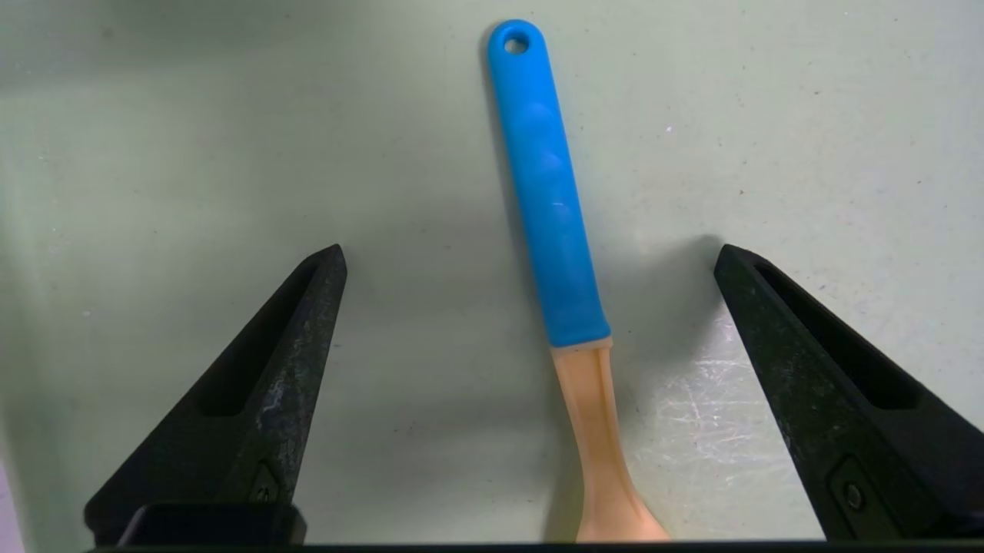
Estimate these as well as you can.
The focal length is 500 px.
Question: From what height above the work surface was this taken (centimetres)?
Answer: ~12.2 cm.

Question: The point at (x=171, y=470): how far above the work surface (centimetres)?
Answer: ~6.4 cm.

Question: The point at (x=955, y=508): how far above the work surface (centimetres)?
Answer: ~6.6 cm.

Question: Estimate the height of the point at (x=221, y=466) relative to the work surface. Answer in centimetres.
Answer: ~6.3 cm.

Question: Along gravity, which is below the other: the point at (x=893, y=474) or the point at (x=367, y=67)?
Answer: The point at (x=367, y=67).

